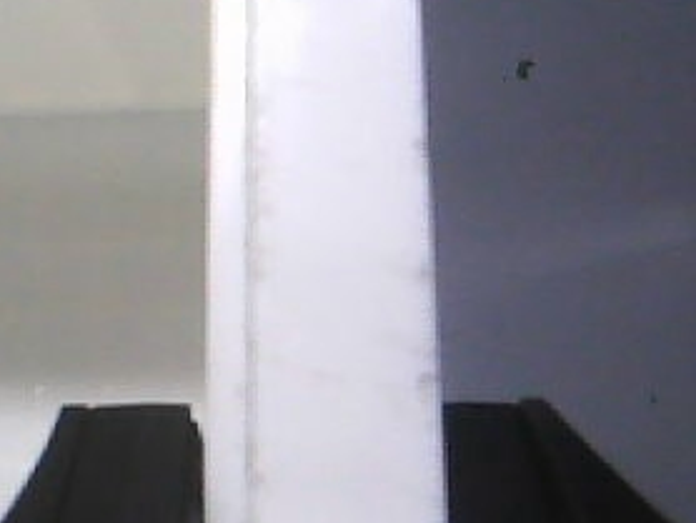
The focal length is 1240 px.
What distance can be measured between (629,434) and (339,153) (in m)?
1.135

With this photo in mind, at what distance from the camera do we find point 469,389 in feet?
4.116

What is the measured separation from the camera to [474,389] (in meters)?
1.254

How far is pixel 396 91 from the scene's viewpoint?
121 mm

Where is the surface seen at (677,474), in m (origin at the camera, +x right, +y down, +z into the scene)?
(0.305, 0.196, 1.190)

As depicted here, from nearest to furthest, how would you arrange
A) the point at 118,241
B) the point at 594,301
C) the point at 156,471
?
the point at 156,471 < the point at 118,241 < the point at 594,301

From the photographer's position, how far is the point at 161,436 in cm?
10.5

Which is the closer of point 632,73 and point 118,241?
point 118,241

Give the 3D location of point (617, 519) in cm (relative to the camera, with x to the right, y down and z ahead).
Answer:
(1.9, 1.8, 9.2)

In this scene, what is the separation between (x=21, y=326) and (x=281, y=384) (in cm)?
22.5

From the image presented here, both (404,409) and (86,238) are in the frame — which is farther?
(86,238)

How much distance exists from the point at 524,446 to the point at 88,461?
3.6 cm

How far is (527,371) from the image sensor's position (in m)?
1.240

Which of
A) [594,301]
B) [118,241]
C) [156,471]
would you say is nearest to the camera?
[156,471]

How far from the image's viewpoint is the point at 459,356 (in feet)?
4.157

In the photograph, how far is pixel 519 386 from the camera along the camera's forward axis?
1241 millimetres

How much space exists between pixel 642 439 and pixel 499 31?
47.4 centimetres

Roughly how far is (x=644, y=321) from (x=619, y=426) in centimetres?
11.1

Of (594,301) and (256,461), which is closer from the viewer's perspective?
(256,461)

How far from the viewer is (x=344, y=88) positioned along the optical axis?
12.1cm

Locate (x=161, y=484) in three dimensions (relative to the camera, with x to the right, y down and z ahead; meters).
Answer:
(-0.015, 0.018, 0.099)

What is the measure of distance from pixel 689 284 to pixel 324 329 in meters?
1.206

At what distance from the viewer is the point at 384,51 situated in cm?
12.4
